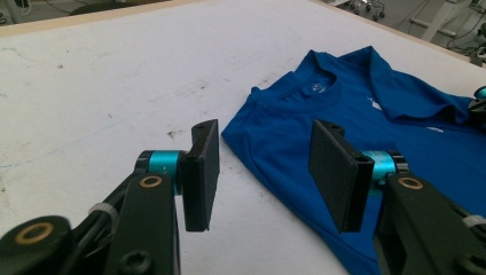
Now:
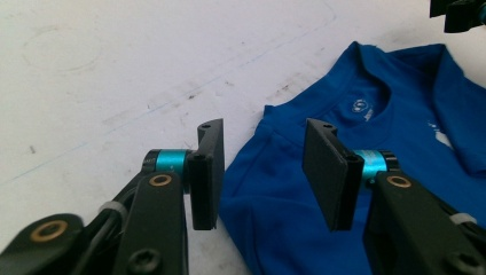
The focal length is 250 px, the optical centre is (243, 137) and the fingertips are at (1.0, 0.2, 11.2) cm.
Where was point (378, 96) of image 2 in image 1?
[330, 82]
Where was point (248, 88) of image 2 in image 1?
[239, 82]
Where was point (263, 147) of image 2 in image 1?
[252, 108]
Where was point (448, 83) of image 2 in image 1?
[379, 70]
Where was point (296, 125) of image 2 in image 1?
[272, 97]
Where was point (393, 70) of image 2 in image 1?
[341, 67]
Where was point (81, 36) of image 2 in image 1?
[126, 57]
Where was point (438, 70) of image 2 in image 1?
[370, 63]
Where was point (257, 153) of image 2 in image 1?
[249, 112]
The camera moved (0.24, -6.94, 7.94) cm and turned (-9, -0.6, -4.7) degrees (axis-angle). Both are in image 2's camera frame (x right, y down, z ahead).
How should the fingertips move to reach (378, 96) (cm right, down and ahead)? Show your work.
Same point in image 1: (330, 82)
Lens distortion: small
Corrected for the turn = (330, 82) rotated by (9, 0.6, 4.7) degrees = (343, 47)
Parallax in y = 47 - 96 = -49 px
Pixels from centre = 47 - 137 = -90 px
Depth = (focal length * move down - pixels from centre * move ahead) / parallax = (250 * (-6.94) - (-90) * 7.94) / (-49) = (-1735 - (-714.6)) / (-49) = -1020.4 / (-49) = 20.8 cm
Right of the camera ~ 11.4 cm
Down from the camera ~ -3.4 cm
Offset = (right, down, depth) - fingertips = (11.4, -3.4, 20.8) - (1.0, 0.2, 11.2) = (10.4, -3.6, 9.6) cm
Between the fingers? no
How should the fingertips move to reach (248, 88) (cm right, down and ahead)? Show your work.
Same point in image 1: (239, 82)
Lens distortion: small
Corrected for the turn = (239, 82) rotated by (9, 0.6, 4.7) degrees = (248, 39)
Parallax in y = 39 - 88 = -49 px
Pixels from centre = 39 - 137 = -98 px
Depth = (focal length * move down - pixels from centre * move ahead) / parallax = (250 * (-6.94) - (-98) * 7.94) / (-49) = (-1735 - (-778.12)) / (-49) = -956.88 / (-49) = 19.5 cm
Right of the camera = (x - centre x) * depth / focal length = (248 - 243) * 19.5 / 250 = 0.4 cm
Down from the camera = (y - centre y) * depth / focal length = (88 - 137) * 19.5 / 250 = -3.8 cm
Offset = (right, down, depth) - fingertips = (0.4, -3.8, 19.5) - (1.0, 0.2, 11.2) = (-0.6, -4.0, 8.3) cm
Between the fingers? no
